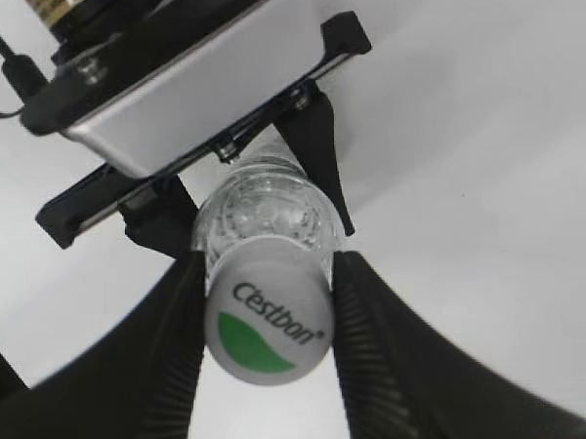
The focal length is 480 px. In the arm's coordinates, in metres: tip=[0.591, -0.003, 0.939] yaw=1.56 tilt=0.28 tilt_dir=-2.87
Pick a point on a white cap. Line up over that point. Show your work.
White cap: pixel (269, 327)
Going straight down, the gripper lands at: (271, 287)
Gap right in the image ≈ 0.000 m
Gap up in the image ≈ -0.002 m
Image right, in the arm's axes = (cos(yaw), sin(yaw)) = (cos(1.56), sin(1.56)) = (0.011, 1.000)
Image up, in the arm's axes = (-sin(yaw), cos(yaw)) = (-1.000, 0.011)
Move = gap right × image right + gap up × image up = 0.000 × (0.011, 1.000) + (-0.002) × (-1.000, 0.011) = (0.002, 0.000) m
Target = tip + move = (0.591, -0.003) + (0.002, 0.000) = (0.593, -0.003) m
Distance to move = √(0.002² + 0.000²) = 0.002 m
Lined up before the move (within 0.02 m)? 0.002 < 0.02, so yes
